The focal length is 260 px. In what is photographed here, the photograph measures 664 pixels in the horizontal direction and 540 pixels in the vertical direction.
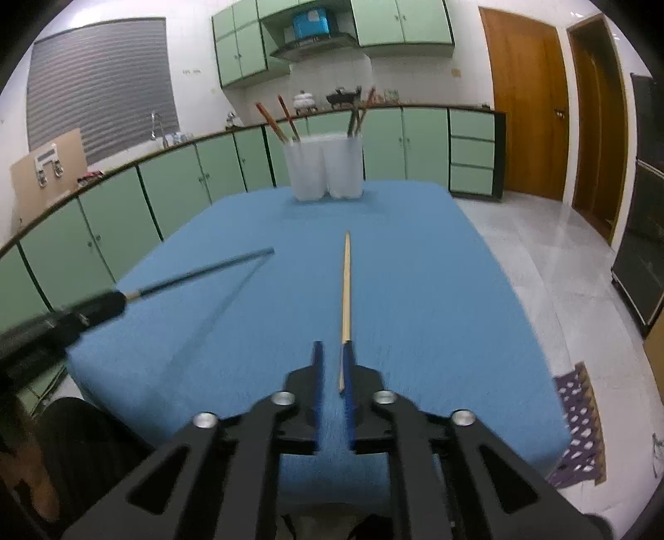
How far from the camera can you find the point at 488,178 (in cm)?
165.5

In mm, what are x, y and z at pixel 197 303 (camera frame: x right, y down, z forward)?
(-151, 23, 257)

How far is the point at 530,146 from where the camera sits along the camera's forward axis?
1.665 meters

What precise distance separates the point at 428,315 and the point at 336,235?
18.5 cm

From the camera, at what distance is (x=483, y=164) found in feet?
5.265

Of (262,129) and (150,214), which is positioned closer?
(150,214)

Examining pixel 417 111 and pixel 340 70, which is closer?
pixel 417 111

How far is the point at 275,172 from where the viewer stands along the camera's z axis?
92.48 inches

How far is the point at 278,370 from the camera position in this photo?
177 millimetres

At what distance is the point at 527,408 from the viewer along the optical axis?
116mm

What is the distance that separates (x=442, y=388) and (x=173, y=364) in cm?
21.9

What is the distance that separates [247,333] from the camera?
21.1 centimetres

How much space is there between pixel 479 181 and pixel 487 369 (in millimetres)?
2096

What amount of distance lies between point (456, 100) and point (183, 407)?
274.0cm

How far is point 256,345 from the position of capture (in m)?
0.200

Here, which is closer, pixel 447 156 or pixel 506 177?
pixel 447 156

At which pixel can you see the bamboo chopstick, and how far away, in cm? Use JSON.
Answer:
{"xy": [345, 290], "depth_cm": 23.7}

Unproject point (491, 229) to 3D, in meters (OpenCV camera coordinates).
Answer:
(1.016, -0.336, 1.371)
